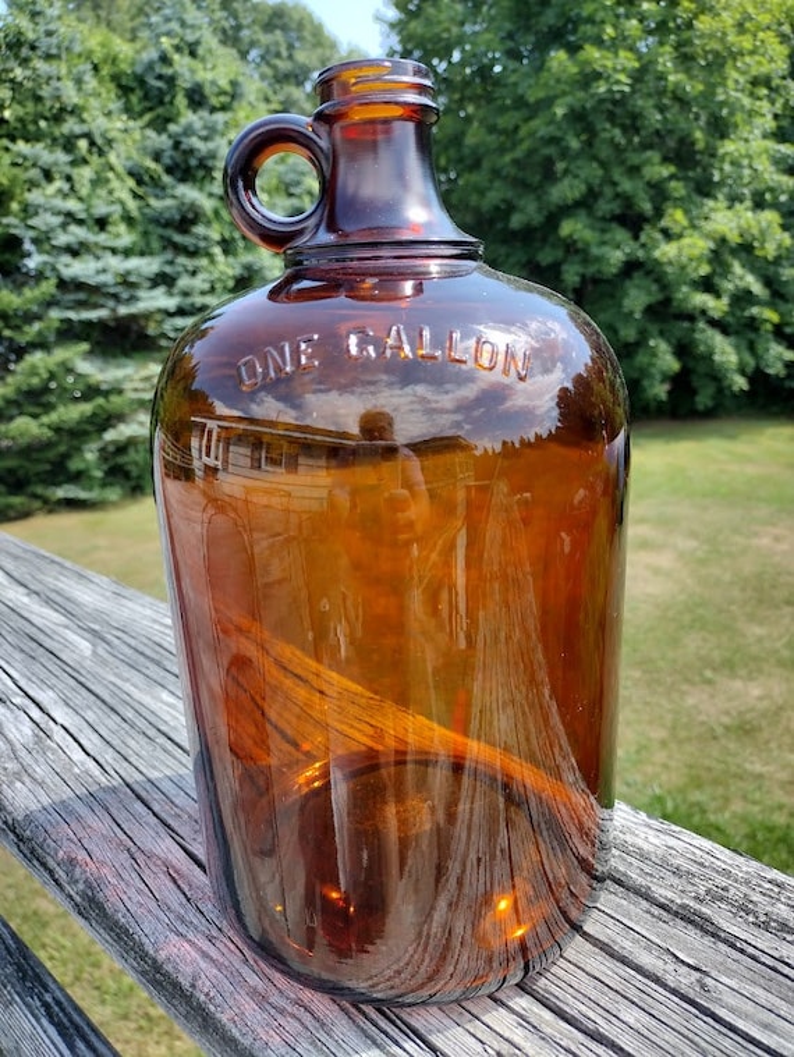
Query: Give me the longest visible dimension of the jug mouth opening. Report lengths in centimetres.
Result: 3.7 cm
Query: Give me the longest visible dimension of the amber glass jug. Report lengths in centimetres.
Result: 29.9 cm
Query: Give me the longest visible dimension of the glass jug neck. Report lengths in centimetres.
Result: 6.4 cm
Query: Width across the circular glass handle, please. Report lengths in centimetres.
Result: 3.4 cm
